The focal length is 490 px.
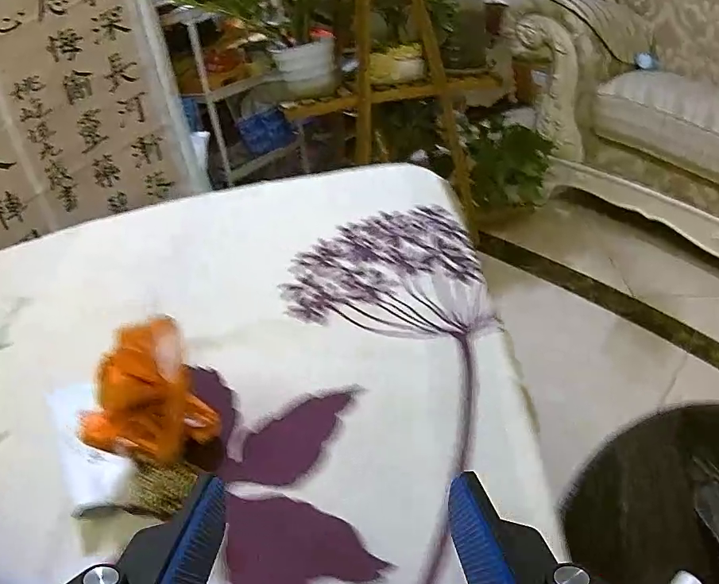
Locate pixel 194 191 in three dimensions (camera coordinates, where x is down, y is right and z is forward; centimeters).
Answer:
(-23.7, -37.3, 106.7)

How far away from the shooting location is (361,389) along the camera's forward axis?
0.201 metres

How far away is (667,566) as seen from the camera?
226 millimetres

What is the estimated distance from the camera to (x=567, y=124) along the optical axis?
134.3 cm

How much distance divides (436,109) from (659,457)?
1.095m

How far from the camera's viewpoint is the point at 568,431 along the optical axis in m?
0.866

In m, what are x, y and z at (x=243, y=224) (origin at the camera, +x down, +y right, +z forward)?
(-0.049, -0.081, 0.340)

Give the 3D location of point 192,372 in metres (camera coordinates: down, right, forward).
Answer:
(0.037, -0.081, 0.225)

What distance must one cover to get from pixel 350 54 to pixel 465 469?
3.783 ft

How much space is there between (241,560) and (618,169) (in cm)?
148.0

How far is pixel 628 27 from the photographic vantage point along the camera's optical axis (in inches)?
52.79

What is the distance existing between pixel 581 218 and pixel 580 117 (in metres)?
0.330

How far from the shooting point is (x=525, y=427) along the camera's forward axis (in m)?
0.174

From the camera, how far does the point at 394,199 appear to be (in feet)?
1.089

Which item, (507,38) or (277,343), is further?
(507,38)

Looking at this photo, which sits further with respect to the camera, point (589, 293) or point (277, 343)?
point (589, 293)

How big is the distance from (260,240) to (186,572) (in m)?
0.257

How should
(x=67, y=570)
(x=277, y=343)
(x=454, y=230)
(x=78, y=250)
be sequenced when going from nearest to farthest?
(x=67, y=570)
(x=277, y=343)
(x=454, y=230)
(x=78, y=250)

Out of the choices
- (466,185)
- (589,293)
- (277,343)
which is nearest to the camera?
(277,343)

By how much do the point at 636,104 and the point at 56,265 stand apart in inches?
53.75

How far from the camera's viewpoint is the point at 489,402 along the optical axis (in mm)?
185

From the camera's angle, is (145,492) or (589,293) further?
(589,293)

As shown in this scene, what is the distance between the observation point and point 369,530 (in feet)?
0.489
